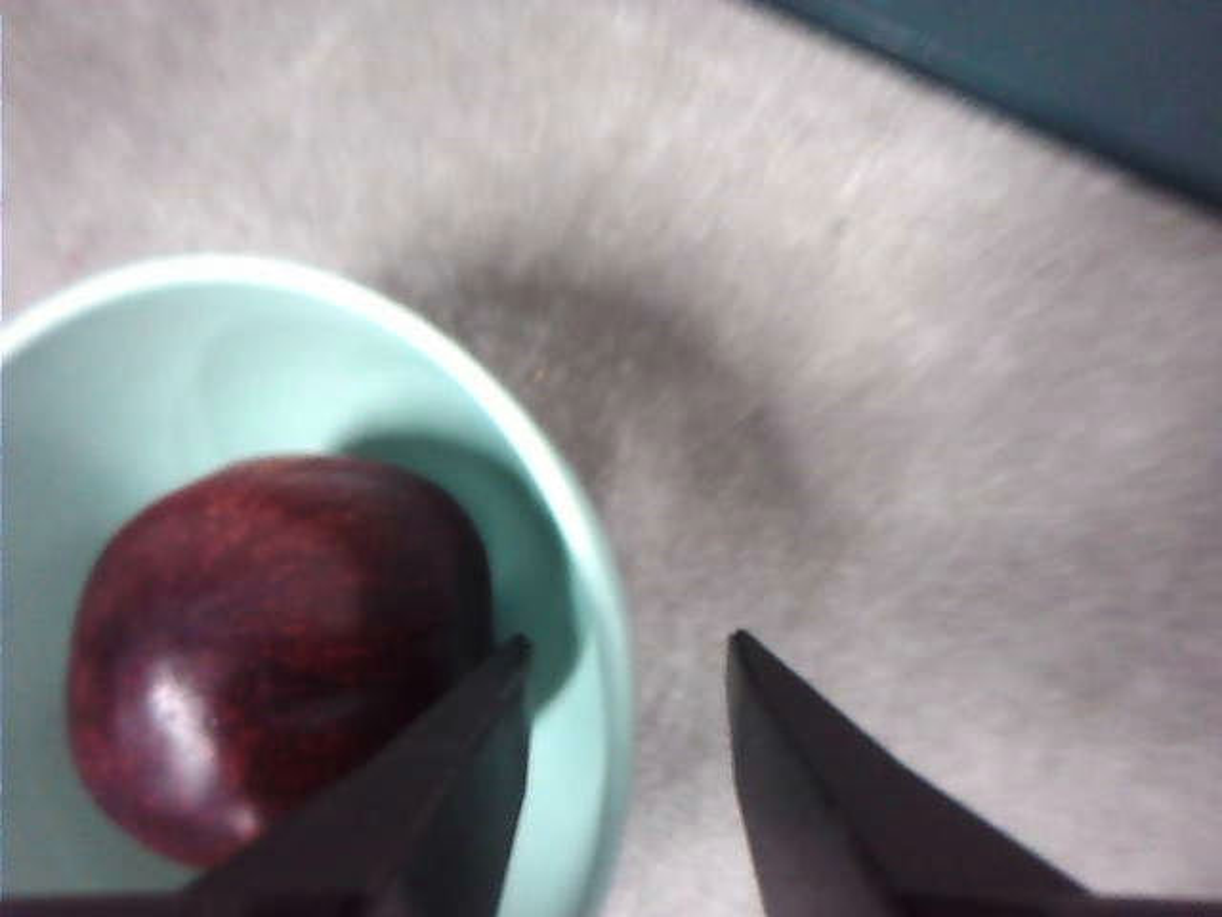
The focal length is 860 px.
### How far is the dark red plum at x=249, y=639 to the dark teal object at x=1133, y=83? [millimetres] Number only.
153

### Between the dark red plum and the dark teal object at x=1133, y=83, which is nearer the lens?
dark red plum

